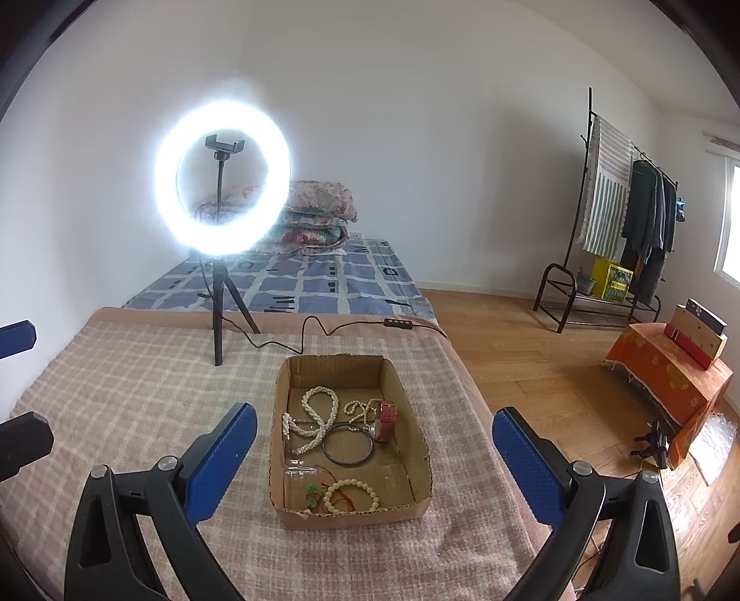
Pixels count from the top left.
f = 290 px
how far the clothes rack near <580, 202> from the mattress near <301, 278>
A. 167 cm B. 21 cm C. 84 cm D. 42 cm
A
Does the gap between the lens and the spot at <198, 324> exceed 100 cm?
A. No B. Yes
A
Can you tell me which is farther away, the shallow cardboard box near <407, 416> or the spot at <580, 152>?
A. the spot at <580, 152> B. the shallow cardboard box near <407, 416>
A
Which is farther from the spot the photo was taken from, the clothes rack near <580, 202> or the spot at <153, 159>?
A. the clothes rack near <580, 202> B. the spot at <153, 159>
A
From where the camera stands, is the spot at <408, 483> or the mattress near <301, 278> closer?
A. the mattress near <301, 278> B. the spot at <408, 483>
B
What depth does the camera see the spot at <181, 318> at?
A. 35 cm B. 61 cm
B
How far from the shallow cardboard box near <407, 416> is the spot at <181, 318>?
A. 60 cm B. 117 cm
A
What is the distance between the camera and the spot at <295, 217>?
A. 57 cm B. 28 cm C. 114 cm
C
